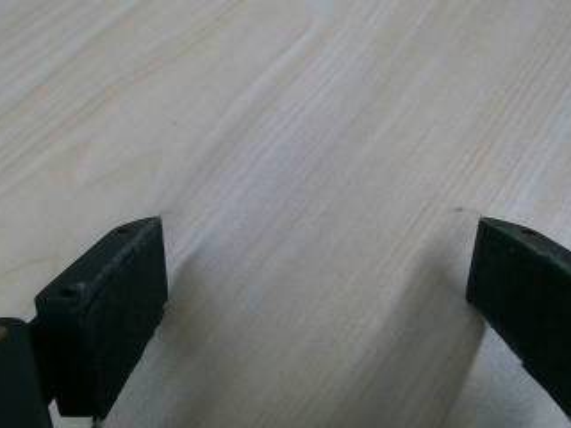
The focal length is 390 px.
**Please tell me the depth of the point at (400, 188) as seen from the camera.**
114 mm

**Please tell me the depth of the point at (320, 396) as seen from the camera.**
95 mm

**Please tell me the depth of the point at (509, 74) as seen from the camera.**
129 mm

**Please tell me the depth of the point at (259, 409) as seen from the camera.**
94 mm

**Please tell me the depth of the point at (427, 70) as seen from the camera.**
130 mm

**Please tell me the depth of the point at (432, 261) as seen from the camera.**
106 mm

